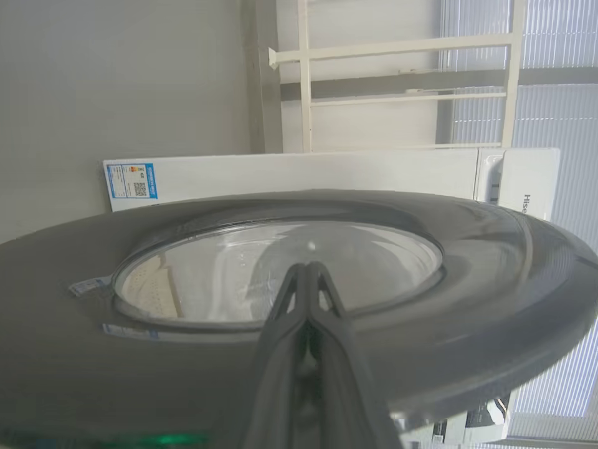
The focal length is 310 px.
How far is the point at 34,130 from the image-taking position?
1.591 ft

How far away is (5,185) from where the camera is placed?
1.488 feet

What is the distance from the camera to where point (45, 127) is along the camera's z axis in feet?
1.636

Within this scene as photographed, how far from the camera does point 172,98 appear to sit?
72.5 centimetres

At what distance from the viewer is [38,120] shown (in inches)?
19.25

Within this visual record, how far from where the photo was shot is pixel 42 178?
49.9 centimetres

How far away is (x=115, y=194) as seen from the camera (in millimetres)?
618

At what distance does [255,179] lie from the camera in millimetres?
535
